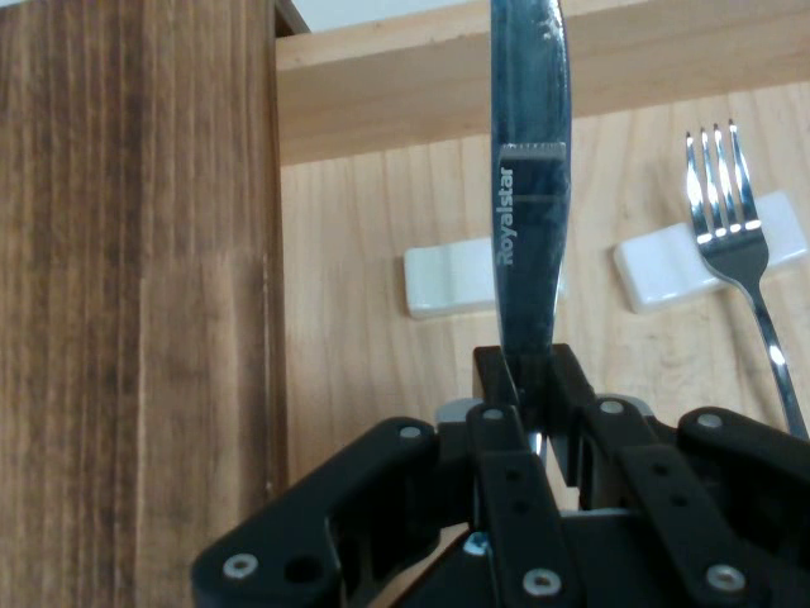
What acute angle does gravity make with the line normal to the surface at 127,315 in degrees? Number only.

1

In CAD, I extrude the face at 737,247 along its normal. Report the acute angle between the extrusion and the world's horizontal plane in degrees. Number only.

77

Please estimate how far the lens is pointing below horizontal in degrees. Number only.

71

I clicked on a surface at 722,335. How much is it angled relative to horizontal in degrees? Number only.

0

